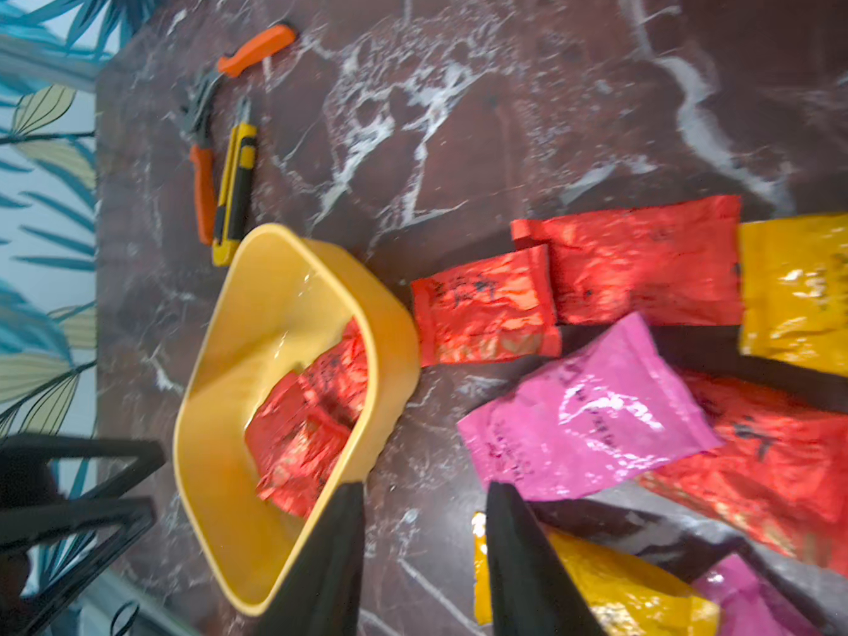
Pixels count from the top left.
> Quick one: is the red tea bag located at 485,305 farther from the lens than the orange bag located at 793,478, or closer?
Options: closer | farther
farther
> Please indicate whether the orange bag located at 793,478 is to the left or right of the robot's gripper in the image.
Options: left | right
right
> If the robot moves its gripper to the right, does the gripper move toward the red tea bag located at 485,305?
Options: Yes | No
Yes
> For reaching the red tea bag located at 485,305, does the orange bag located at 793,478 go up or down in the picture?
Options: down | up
up
